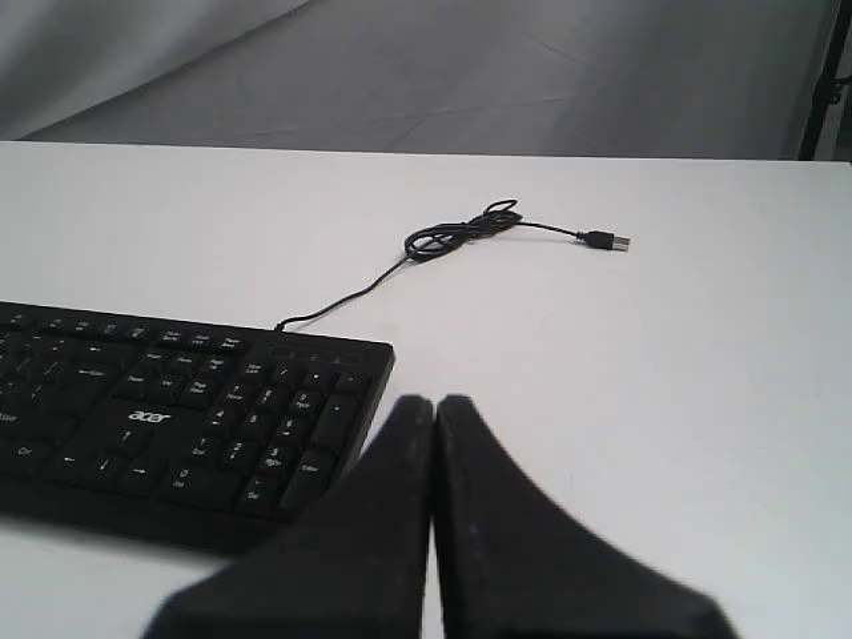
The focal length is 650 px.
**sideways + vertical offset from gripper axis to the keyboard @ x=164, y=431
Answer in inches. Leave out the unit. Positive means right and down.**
(-5.1, 4.2)

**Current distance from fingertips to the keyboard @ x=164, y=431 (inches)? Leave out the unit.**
9.9

